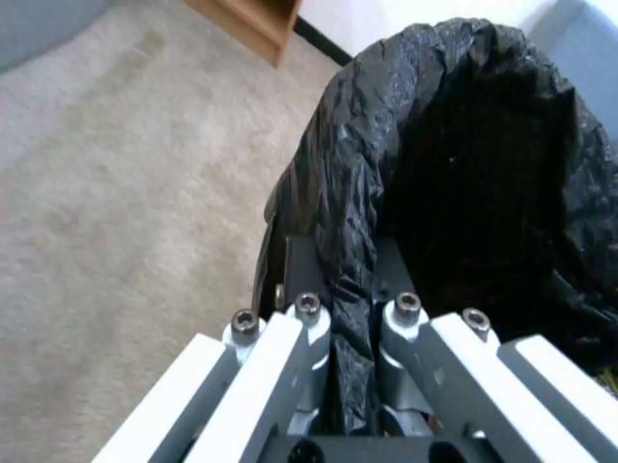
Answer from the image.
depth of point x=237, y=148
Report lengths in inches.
27.4 in from the camera.
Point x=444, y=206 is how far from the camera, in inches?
Point x=444, y=206 sits about 8.5 in away.
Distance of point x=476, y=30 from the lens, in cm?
That's 14.8 cm.
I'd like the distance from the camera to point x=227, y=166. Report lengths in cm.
Around 64.8 cm.
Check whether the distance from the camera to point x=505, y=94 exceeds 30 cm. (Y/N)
N.
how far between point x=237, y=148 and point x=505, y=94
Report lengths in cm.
roughly 59.6 cm
